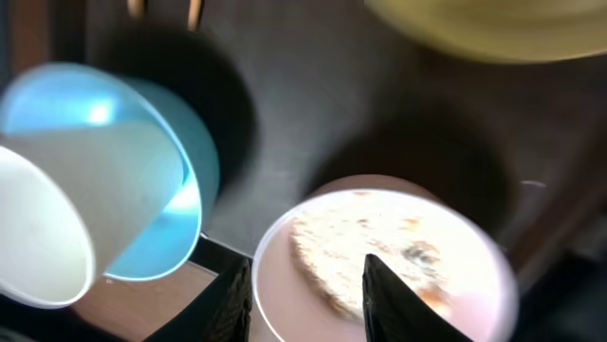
Q: How far off is pixel (x=51, y=76) from whoever took this picture? Use mm.
A: 142mm
Q: Could you work out the distance between pixel (x=51, y=76) and pixel (x=395, y=175)? Use mm.
A: 178mm
Q: Can you estimate how far pixel (x=301, y=178) is from pixel (x=57, y=88)? Use mm.
A: 133mm
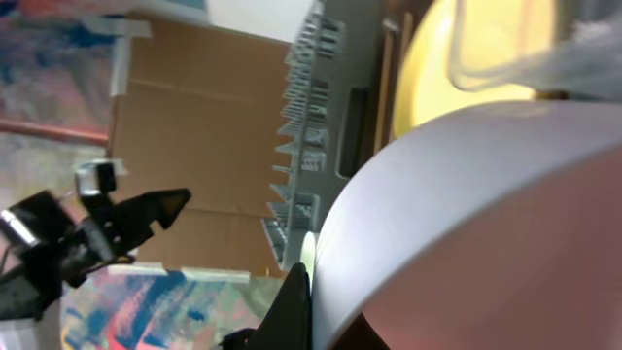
Q: How far off is pixel (x=174, y=62) from whoever took this picture? Use mm.
A: 995mm
Q: Could you work out the distance between pixel (x=183, y=78) and pixel (x=334, y=267)? Use mm.
A: 1065mm
Q: Can you estimate how far pixel (x=174, y=62) is from pixel (x=570, y=252)? Use mm.
A: 1092mm
